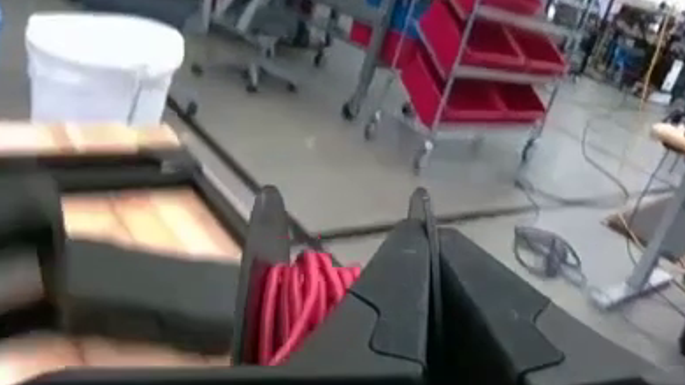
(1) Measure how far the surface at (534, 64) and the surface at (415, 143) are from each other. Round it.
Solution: Approximately 87 centimeters.
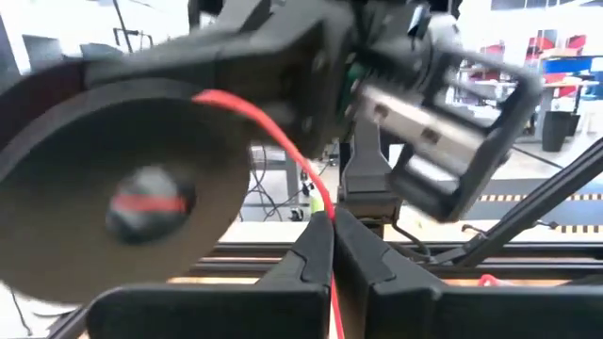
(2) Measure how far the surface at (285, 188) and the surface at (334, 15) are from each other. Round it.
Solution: Approximately 211 centimeters.
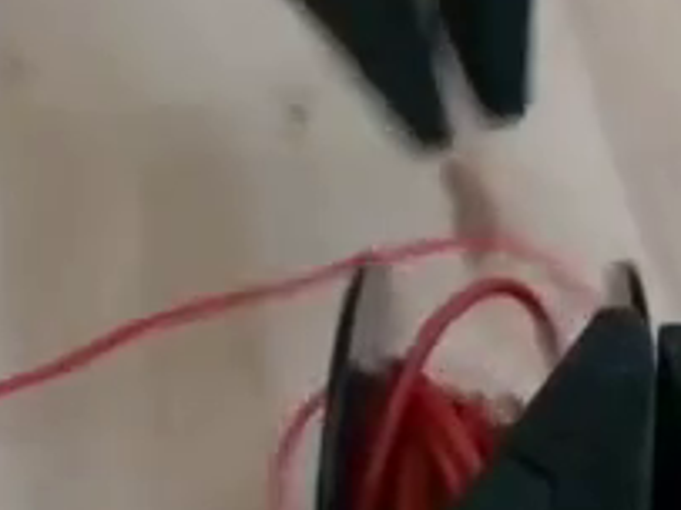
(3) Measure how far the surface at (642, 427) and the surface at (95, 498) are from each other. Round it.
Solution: Approximately 13 centimeters.
